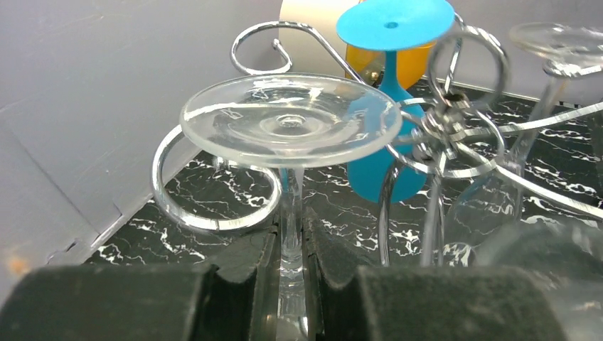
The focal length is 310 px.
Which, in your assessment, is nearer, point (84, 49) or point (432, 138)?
point (432, 138)

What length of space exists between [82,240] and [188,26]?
39.4 centimetres

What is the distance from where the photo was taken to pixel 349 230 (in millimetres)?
484

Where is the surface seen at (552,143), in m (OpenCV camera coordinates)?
(0.513, -0.059, 0.608)

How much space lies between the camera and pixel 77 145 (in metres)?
0.421

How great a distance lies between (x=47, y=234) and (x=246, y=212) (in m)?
0.277

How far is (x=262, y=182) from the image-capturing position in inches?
22.22

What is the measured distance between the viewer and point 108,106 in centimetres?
44.7

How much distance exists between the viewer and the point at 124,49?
0.447 metres

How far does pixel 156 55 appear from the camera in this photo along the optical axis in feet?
1.633

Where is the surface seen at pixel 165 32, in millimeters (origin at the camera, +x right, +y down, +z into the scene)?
(-215, -232, 501)

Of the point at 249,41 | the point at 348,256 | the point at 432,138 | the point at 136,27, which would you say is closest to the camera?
the point at 348,256

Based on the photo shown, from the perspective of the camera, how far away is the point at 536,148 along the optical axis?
0.599 meters

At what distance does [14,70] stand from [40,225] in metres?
0.197

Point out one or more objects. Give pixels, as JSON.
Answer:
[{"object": "clear upside-down wine glass", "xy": [289, 121]}]

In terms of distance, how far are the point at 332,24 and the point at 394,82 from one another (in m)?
0.400

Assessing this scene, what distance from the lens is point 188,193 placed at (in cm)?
54.9

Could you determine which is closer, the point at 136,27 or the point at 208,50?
the point at 136,27
